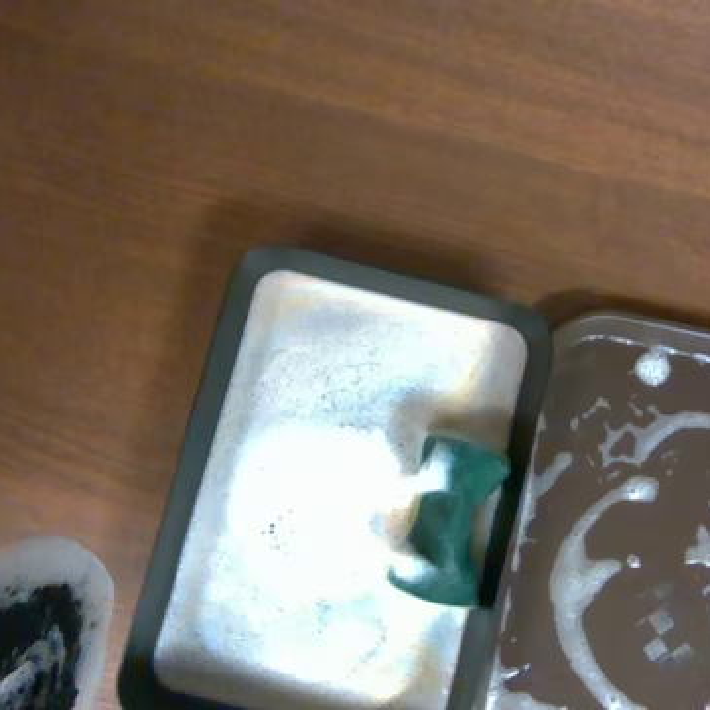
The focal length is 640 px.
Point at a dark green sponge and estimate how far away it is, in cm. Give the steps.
Location: (474, 464)
Edges: (429, 601), (469, 442)
Apparent span = √((469 − 429)² + (601 − 442)²) = 164 px
Actual span ≈ 9.0 cm
Distance from the camera = focal length × actual span ÷ apparent span = 640 × 9.0 ÷ 164 = 35.1 cm
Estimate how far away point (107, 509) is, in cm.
38.2
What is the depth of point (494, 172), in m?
0.42
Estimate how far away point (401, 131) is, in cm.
42.0
